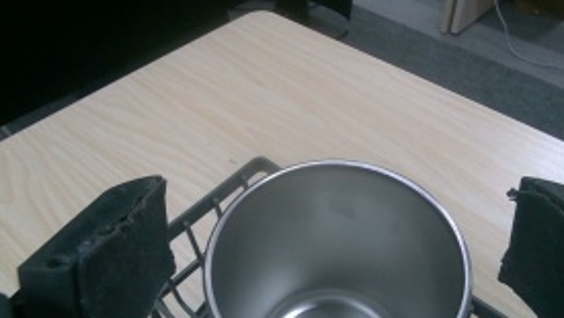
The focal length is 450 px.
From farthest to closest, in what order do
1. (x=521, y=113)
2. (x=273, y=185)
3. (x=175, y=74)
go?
(x=521, y=113) → (x=175, y=74) → (x=273, y=185)

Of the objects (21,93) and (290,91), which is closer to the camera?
(290,91)

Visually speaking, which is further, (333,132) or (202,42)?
(202,42)

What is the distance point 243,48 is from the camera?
1.672 ft

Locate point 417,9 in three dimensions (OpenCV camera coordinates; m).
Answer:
(0.551, -0.609, 1.803)

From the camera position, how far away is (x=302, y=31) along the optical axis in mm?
528

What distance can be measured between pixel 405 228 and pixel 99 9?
3.497 ft

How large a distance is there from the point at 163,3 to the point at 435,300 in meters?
1.140

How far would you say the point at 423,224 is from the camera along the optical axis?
158 mm

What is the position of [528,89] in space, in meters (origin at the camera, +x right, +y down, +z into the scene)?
(0.794, -0.225, 1.410)

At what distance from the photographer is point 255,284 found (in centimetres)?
17.6

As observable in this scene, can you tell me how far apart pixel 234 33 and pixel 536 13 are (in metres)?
1.643

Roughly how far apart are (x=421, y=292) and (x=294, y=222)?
0.181 ft

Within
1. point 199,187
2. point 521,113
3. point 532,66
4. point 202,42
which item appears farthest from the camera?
point 532,66

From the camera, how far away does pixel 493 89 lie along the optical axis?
1.422 m

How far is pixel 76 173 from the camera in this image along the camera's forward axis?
389mm

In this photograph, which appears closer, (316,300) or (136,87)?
(316,300)

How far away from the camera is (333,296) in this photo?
19.1 centimetres

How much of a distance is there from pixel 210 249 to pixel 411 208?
7.3cm

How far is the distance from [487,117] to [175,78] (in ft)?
1.025

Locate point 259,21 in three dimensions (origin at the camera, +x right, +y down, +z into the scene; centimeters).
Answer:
(-2.7, -16.8, 54.9)

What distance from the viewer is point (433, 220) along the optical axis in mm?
154

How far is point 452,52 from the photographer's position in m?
1.582
